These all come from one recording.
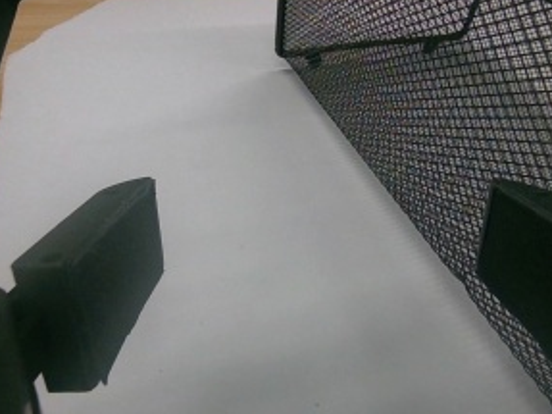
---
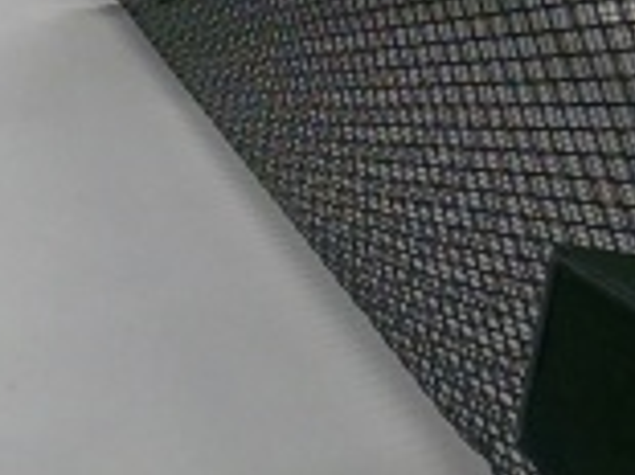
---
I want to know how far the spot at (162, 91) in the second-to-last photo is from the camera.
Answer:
The spot at (162, 91) in the second-to-last photo sits about 11 in away.
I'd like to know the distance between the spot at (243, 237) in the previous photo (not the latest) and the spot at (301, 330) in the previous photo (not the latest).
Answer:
It comes to 2 in.
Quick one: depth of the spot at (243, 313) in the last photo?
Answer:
9 in, roughly.
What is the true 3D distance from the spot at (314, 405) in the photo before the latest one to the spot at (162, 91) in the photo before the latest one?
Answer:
Best guess: 9 in.
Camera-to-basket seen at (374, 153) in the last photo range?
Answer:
The basket seen at (374, 153) in the last photo sits about 11 in away.
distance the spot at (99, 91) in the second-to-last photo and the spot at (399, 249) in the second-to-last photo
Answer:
9 in
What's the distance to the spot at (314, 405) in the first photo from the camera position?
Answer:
Estimated at 6 in.
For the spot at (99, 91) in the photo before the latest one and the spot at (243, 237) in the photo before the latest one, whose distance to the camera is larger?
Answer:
Probably the spot at (99, 91) in the photo before the latest one.
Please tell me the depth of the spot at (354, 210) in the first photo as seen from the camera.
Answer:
I'd say 9 in.
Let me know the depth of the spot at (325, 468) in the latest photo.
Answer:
That's 7 in.
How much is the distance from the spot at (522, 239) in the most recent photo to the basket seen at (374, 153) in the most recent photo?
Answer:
It's about 2 in.
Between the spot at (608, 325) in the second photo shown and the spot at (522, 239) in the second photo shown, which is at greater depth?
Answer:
I think the spot at (522, 239) in the second photo shown.
